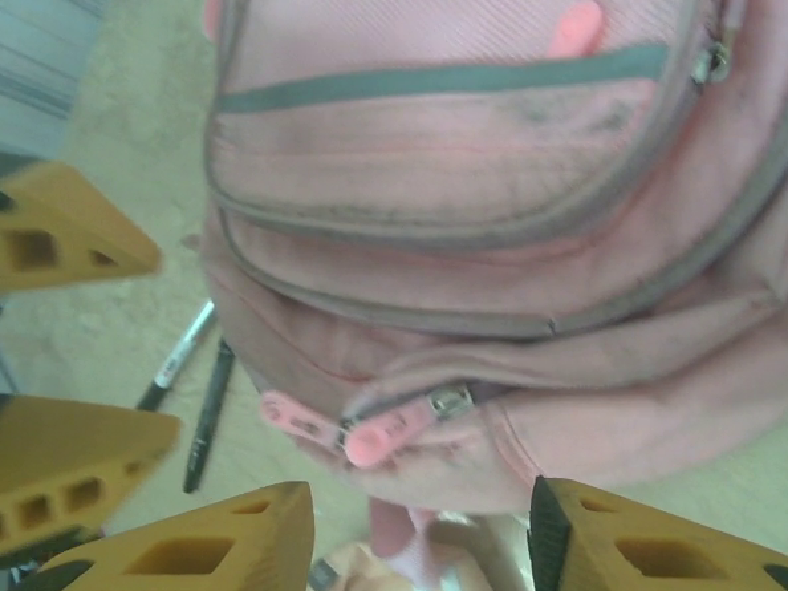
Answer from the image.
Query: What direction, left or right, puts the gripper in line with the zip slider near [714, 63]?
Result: right
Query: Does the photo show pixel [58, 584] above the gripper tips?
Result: no
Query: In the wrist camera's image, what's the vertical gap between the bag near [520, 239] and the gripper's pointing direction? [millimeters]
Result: 23 mm up
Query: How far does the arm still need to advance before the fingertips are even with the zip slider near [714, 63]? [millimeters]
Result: ~81 mm
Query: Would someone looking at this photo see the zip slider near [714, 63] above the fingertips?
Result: yes
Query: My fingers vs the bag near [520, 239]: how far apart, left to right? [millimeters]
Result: 28 mm to the right
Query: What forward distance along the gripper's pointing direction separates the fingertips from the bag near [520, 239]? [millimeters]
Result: ~81 mm
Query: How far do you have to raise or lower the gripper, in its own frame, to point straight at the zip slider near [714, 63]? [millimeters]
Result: 70 mm up
